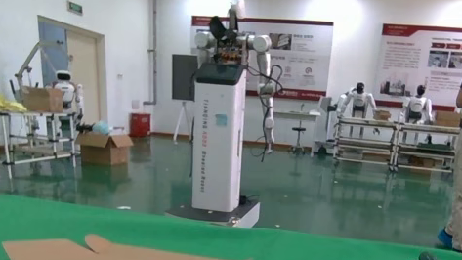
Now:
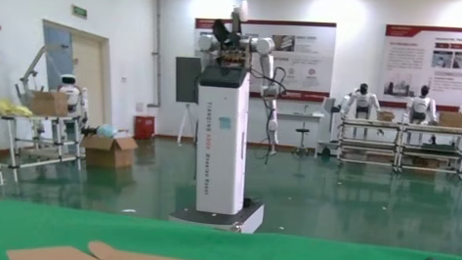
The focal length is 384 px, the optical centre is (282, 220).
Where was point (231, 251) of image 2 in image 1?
[227, 245]
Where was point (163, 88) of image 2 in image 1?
[159, 85]
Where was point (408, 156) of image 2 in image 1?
[404, 156]
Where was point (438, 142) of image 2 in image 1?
[433, 141]
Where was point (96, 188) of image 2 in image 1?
[91, 185]
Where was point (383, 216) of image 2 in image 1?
[379, 215]
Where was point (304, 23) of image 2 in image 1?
[301, 22]
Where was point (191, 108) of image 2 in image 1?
[188, 106]
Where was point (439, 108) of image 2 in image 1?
[434, 107]
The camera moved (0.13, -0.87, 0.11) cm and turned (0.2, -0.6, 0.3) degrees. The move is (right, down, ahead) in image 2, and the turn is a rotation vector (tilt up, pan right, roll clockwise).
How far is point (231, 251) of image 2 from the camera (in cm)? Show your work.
In image 1: (227, 245)
Lens distortion: small
With the camera's turn undone = (227, 245) rotated by (-0.2, 0.6, -0.3) degrees = (231, 247)
Disparity in y = 247 - 251 = -4 px, too small to triangulate
Depth by eye ~ 72.8 cm
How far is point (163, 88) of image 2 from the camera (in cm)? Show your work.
In image 1: (159, 85)
Lens distortion: small
With the camera's turn undone = (159, 85) rotated by (-0.2, 0.6, -0.3) degrees = (163, 88)
Disparity in x = 163 - 163 = 0 px, too small to triangulate
Depth by eye ~ 723.5 cm
